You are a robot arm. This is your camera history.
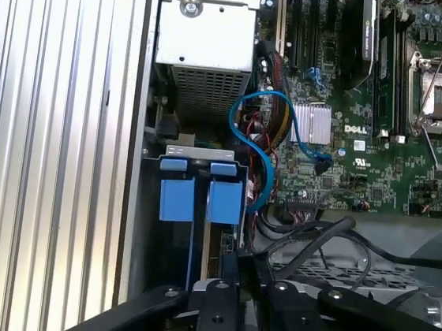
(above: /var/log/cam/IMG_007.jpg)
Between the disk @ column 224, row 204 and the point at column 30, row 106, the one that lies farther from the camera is the point at column 30, row 106.
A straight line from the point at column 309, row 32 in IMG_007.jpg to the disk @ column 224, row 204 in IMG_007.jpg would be 26cm long.
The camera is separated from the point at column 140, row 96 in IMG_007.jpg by 19cm.
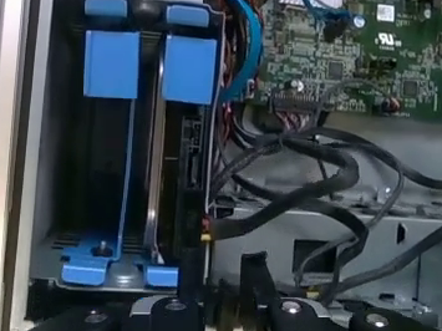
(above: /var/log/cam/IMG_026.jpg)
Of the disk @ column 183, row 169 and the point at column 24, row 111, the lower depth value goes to the point at column 24, row 111.
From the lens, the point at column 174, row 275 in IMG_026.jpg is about 19cm away.
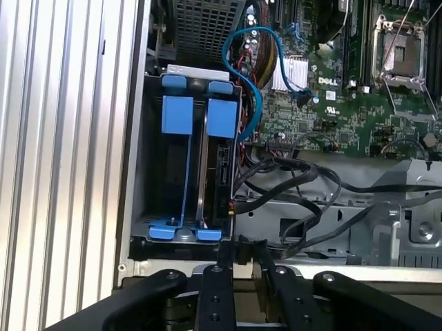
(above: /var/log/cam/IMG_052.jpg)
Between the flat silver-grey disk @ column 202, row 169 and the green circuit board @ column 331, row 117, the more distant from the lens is the green circuit board.
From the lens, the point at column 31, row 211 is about 31cm away.
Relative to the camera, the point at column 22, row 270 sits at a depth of 31cm.
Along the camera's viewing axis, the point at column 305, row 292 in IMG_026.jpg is 26cm out.
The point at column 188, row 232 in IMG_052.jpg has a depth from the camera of 20cm.
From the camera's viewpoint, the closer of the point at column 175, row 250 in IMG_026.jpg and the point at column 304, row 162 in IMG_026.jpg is the point at column 175, row 250 in IMG_026.jpg.
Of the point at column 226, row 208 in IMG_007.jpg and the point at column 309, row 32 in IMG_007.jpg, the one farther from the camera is the point at column 309, row 32 in IMG_007.jpg.
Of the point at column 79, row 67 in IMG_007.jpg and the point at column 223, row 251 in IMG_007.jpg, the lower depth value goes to the point at column 223, row 251 in IMG_007.jpg.
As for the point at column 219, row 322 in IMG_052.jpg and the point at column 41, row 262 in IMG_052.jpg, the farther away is the point at column 41, row 262 in IMG_052.jpg.
